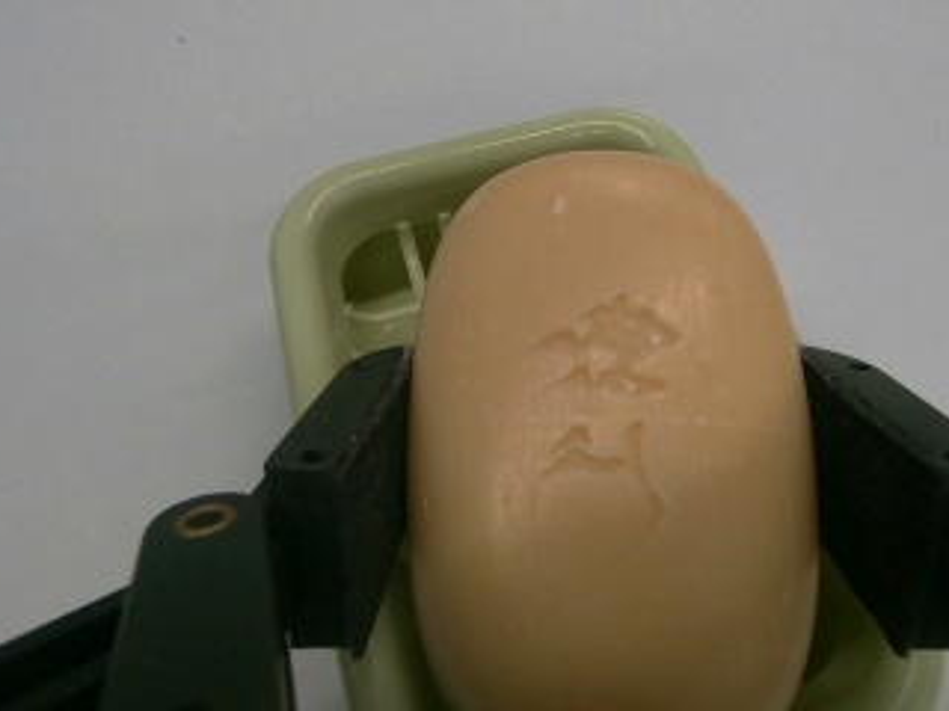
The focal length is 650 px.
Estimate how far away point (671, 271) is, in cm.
8.0
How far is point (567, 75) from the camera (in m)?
0.181
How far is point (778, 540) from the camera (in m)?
0.074
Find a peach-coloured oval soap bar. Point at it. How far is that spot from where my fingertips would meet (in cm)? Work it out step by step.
Where the fingertips would meet: pixel (588, 398), depth ≈ 11.4 cm
Peach-coloured oval soap bar: pixel (615, 522), depth ≈ 7.0 cm
Ahead = object depth - fingertip depth = 7.0 - 11.4 = -4.4 cm
Right of the fingertips ≈ -0.1 cm
Down from the fingertips ≈ 1.1 cm
Distance = sqrt(ahead^2 + right^2 + down^2) = sqrt((-4.4)^2 + (-0.1)^2 + 1.1^2) = 4.5 cm
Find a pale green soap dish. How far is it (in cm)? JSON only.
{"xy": [366, 217], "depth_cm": 12.9}
